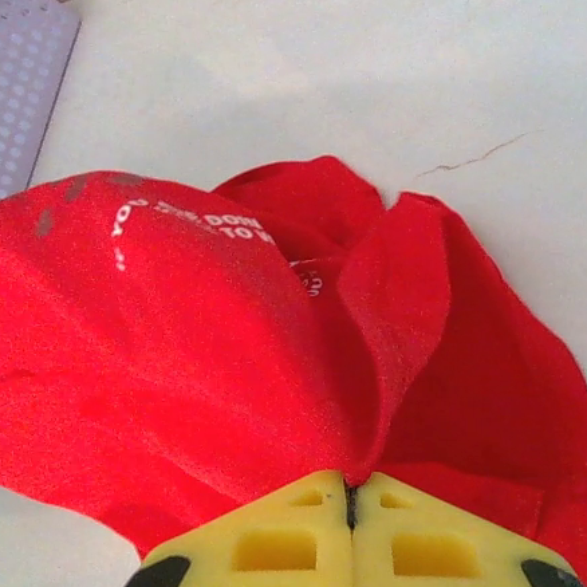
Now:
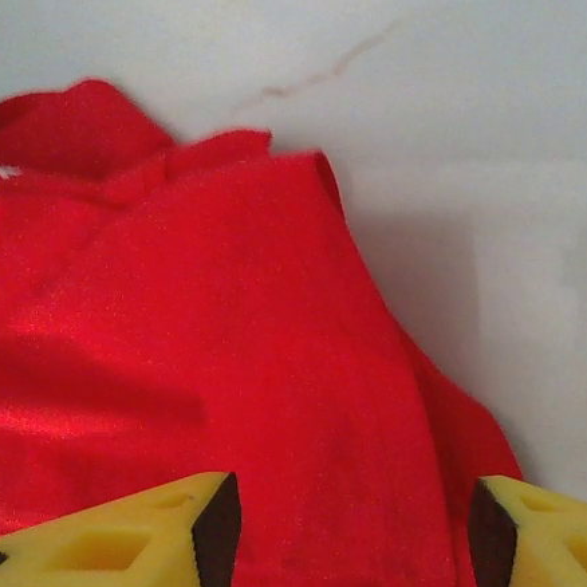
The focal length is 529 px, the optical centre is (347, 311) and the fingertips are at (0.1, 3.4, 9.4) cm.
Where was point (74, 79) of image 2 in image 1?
[316, 156]
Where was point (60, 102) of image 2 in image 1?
[305, 169]
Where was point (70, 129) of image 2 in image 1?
[309, 185]
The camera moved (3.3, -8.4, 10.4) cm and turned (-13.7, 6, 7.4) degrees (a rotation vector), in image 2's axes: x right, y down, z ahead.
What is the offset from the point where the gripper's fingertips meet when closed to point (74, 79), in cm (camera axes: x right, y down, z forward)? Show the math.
In image 1: (316, 156)
Lens distortion: small
Corrected for the turn = (316, 156) rotated by (13.7, -6, -7.4) degrees = (222, 12)
Disparity in x = 222 - 74 = 148 px
Pixels from centre = 222 - 347 = -125 px
Depth = (focal length · move right - pixels from centre · move ahead) / disparity = (529 · 3.3 - (-125) · 10.4) / 148 = (1745.7 - (-1300)) / 148 = 3045.7 / 148 = 20.6 cm
Right of the camera ≈ -10.8 cm
Down from the camera ≈ -9.1 cm
Offset = (right, down, depth) - fingertips = (-10.8, -9.1, 20.6) - (0.1, 3.4, 9.4) = (-10.9, -12.5, 11.2) cm
If I closed now, would that point be between the fingertips? no
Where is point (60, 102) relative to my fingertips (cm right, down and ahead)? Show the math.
In image 1: (305, 169)
Lens distortion: small
Corrected for the turn = (305, 169) rotated by (13.7, -6, -7.4) degrees = (212, 29)
Disparity in x = 212 - 60 = 152 px
Pixels from centre = 212 - 347 = -135 px
Depth = (focal length · move right - pixels from centre · move ahead) / disparity = (529 · 3.3 - (-135) · 10.4) / 152 = (1745.7 - (-1404)) / 152 = 3149.7 / 152 = 20.7 cm
Right of the camera ≈ -11.4 cm
Down from the camera ≈ -8.3 cm
Offset = (right, down, depth) - fingertips = (-11.4, -8.3, 20.7) - (0.1, 3.4, 9.4) = (-11.5, -11.7, 11.3) cm
If I closed now, would that point be between the fingertips? no
